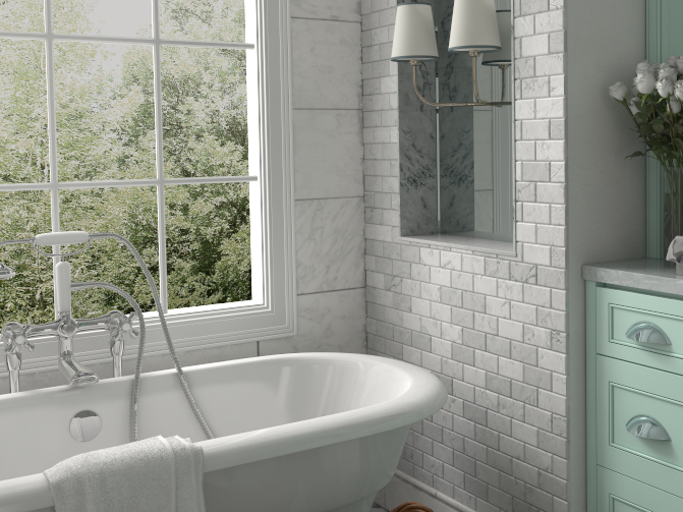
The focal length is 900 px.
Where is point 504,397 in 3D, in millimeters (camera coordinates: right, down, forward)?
(557, 482, 3098)

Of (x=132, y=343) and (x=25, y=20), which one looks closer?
(x=132, y=343)

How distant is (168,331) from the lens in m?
3.19

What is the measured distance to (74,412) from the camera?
3.01m

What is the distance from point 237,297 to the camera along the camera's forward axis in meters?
9.13

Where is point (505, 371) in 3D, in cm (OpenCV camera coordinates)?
(56, 39, 308)

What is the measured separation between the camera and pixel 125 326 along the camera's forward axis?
10.1 ft

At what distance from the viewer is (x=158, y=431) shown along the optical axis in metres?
3.13

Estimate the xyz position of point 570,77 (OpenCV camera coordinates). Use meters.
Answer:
(0.71, -0.55, 2.72)

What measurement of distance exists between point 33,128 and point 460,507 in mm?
5965

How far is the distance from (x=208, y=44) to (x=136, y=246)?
5.38 meters

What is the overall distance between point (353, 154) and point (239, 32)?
18.1 feet

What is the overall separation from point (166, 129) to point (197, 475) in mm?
6634

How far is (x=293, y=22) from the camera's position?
11.7 feet

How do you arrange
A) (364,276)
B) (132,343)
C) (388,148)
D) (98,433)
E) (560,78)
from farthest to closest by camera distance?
(364,276), (388,148), (132,343), (98,433), (560,78)

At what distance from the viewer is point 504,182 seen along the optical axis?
3.28 meters

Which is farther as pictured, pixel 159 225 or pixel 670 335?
pixel 159 225

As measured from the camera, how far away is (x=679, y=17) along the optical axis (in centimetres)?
285

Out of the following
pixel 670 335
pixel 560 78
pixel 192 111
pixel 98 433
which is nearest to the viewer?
pixel 670 335

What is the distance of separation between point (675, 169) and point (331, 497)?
1.40 metres

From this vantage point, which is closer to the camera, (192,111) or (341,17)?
(341,17)

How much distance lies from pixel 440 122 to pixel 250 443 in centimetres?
167

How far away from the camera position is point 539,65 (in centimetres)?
279
